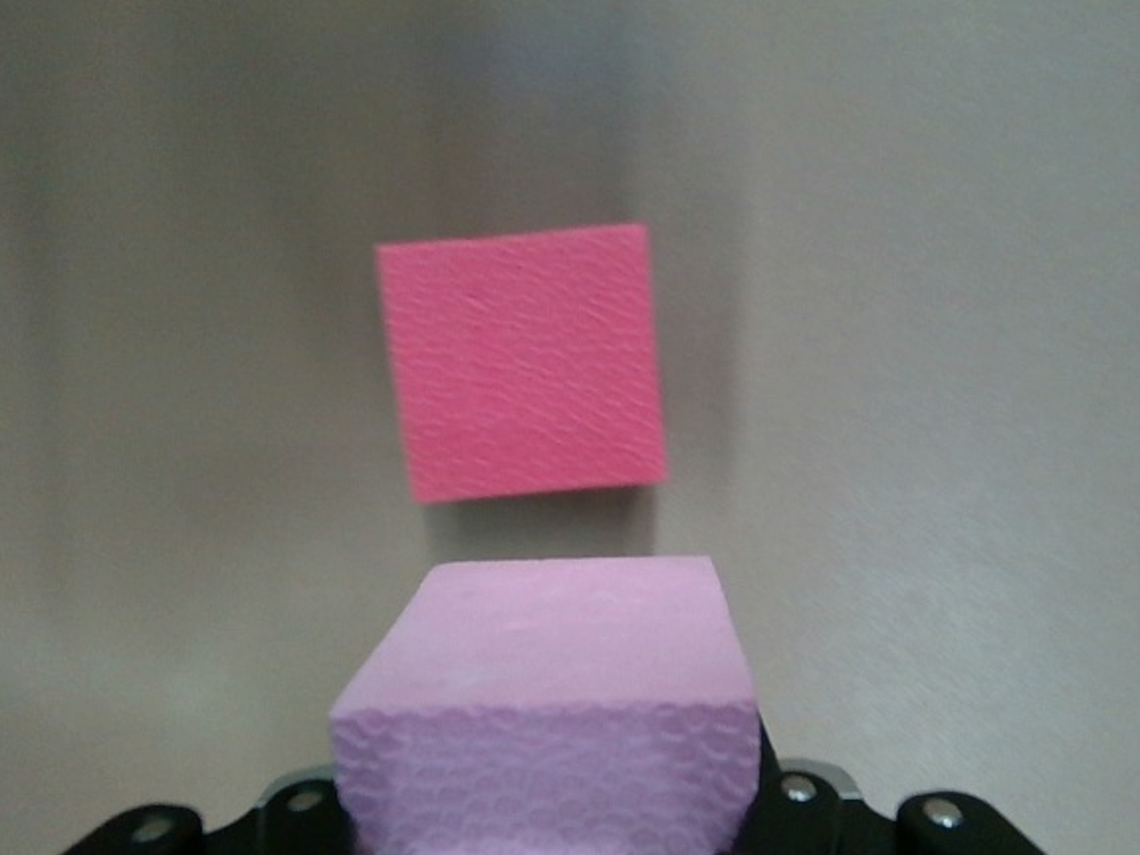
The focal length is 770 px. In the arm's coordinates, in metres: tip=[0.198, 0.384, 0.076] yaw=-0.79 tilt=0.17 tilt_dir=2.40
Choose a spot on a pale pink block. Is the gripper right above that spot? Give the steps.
Pale pink block: pixel (550, 709)
Spot straight below the gripper: (572, 713)
Offset right in the picture ~ 0.010 m, after correcting for the viewing angle (in raw pixels, the point is left of the landing spot)
Offset up in the picture ~ 0.027 m
Picture right, in the arm's axes = (cos(yaw), sin(yaw)) = (cos(-0.79), sin(-0.79)) = (0.704, -0.710)
Picture up, in the arm's axes = (-sin(yaw), cos(yaw)) = (0.710, 0.704)
Move = offset right * picture right + offset up * picture up = 0.010 * (0.704, -0.710) + 0.027 * (0.710, 0.704) = (0.026, 0.012) m
Target = tip + move = (0.198, 0.384) + (0.026, 0.012) = (0.224, 0.396) m
Length of the move = sqrt(0.026**2 + 0.012**2) = 0.029 m
Lined up (within 0.02 m)? 0.029 >= 0.02, so no
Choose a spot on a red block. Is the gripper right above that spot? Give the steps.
Red block: pixel (522, 362)
Spot straight below the gripper: (572, 713)
Offset right in the picture ~ -0.014 m
Offset up in the picture ~ 0.074 m
Picture right, in the arm's axes = (cos(yaw), sin(yaw)) = (cos(-0.79), sin(-0.79)) = (0.704, -0.710)
Picture up, in the arm's axes = (-sin(yaw), cos(yaw)) = (0.710, 0.704)
Move = offset right * picture right + offset up * picture up = -0.014 * (0.704, -0.710) + 0.074 * (0.710, 0.704) = (0.043, 0.062) m
Target = tip + move = (0.198, 0.384) + (0.043, 0.062) = (0.241, 0.446) m
Length of the move = sqrt(0.043**2 + 0.062**2) = 0.075 m
Lined up (within 0.02 m)? 0.075 >= 0.02, so no
